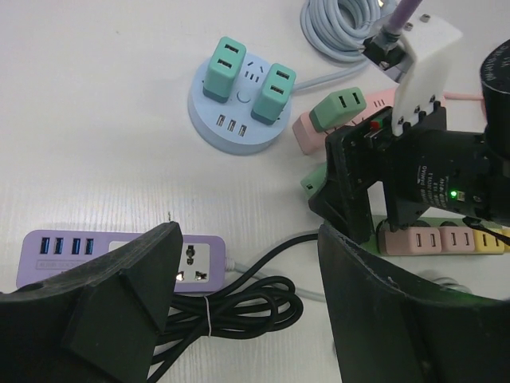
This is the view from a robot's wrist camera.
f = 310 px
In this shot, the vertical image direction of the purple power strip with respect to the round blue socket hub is down.
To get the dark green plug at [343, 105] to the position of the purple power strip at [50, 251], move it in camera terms 246 mm to the left, 133 mm down and 71 mm back.
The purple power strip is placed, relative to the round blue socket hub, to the left in this shot.
